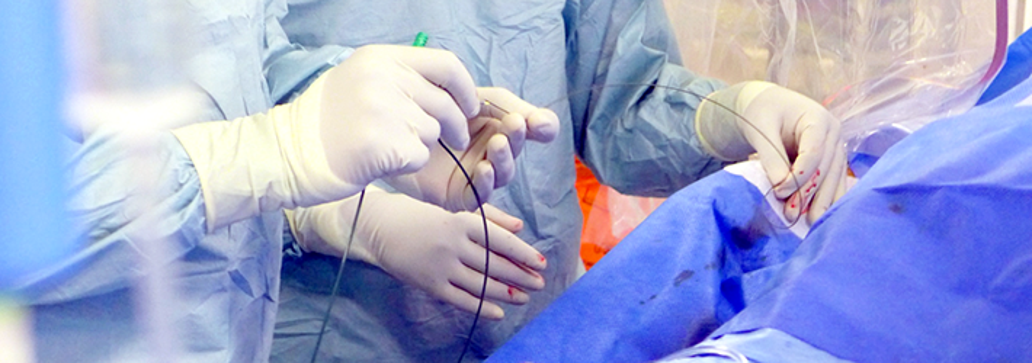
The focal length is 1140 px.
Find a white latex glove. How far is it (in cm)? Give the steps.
Pixel: (333, 132)
Edge pixels: (202, 185), (470, 80)
Span in pixels = sqrt((470 - 202)^2 + (185 - 80)^2) = 288 px
Actual span ≈ 22.0 cm
Distance = focal length * actual span / span in pixels = 1140 * 22.0 / 288 = 87.1 cm
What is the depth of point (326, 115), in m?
0.88
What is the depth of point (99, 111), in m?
0.61
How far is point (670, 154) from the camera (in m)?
1.28
